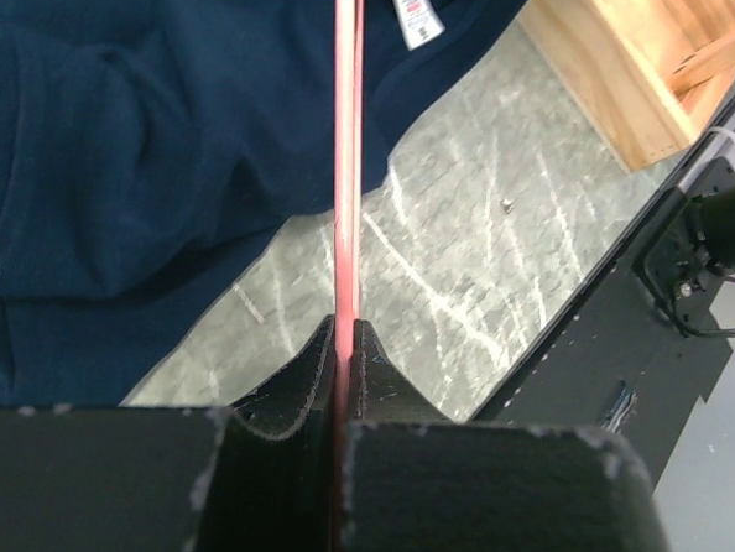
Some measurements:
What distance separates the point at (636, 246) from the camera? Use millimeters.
358
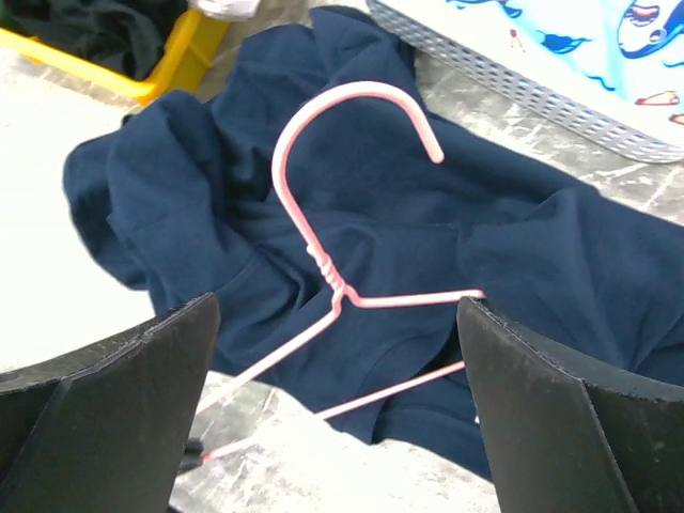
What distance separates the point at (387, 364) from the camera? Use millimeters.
285
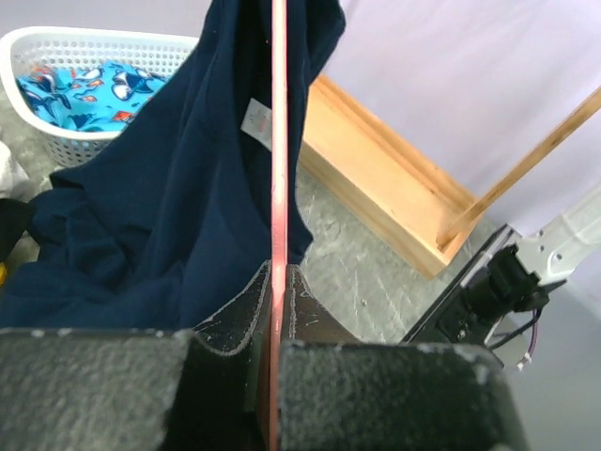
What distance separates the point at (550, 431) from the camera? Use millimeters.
513
